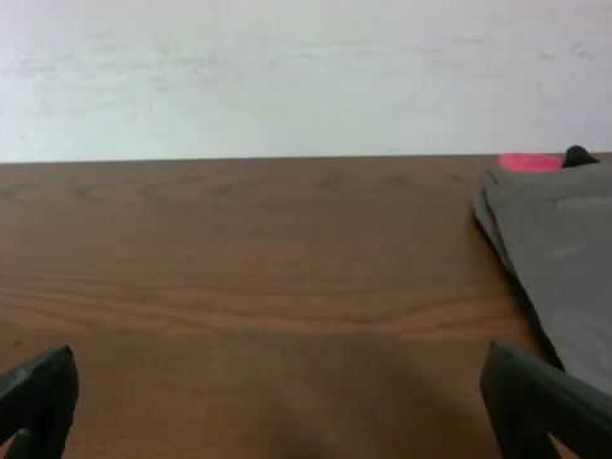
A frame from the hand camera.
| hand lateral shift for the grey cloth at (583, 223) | Right by 26.4 centimeters. |
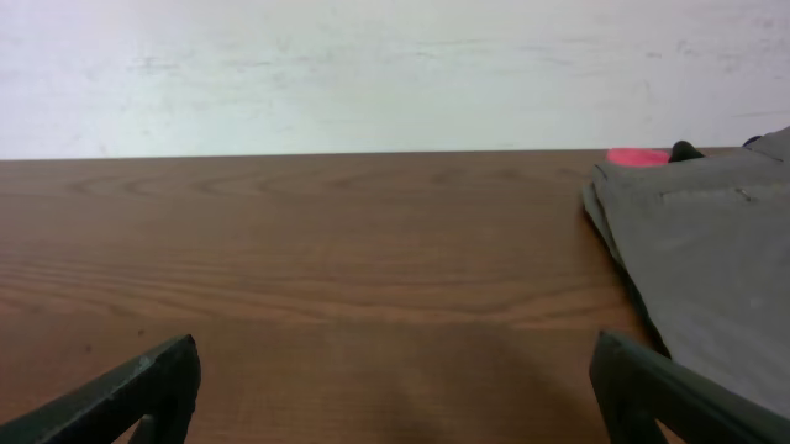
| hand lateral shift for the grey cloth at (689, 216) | Right by 26.4 centimeters. |
